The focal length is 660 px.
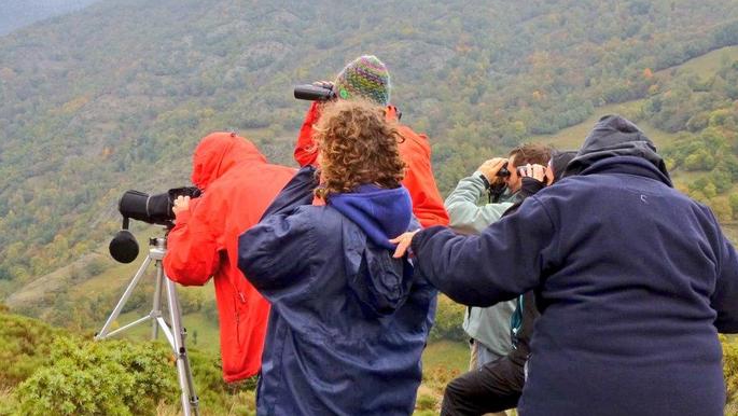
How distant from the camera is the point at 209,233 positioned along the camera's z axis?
2.47 m

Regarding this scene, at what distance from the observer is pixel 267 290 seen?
2.02 m

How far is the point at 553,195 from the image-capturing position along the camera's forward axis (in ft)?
5.50

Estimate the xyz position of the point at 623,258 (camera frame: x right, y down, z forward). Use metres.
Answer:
(0.61, 0.12, 1.58)

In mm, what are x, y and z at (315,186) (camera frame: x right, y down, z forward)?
(-177, -69, 2150)

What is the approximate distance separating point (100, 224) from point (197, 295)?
43.7 meters

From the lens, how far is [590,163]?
1.79 metres

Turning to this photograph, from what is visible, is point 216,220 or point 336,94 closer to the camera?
point 216,220

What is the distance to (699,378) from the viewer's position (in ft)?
5.18

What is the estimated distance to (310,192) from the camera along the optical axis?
2146 millimetres

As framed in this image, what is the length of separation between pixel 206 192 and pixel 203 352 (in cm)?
290

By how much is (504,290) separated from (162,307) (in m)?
2.28

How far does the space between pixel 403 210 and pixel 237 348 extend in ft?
2.97

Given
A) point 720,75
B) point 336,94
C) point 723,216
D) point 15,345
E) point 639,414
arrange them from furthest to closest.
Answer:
point 720,75 → point 723,216 → point 15,345 → point 336,94 → point 639,414

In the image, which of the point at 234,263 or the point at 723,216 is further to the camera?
the point at 723,216

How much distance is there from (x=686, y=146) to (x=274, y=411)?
6109 cm

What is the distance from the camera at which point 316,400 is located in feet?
6.56

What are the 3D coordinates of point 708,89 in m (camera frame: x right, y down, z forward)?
(38.48, -13.38, 74.36)

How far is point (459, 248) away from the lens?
5.74 feet

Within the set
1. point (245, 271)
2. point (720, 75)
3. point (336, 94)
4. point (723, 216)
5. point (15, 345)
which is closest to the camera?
point (245, 271)

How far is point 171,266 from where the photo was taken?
8.13ft

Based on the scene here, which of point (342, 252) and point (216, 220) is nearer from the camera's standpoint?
point (342, 252)

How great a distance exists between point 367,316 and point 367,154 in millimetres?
501
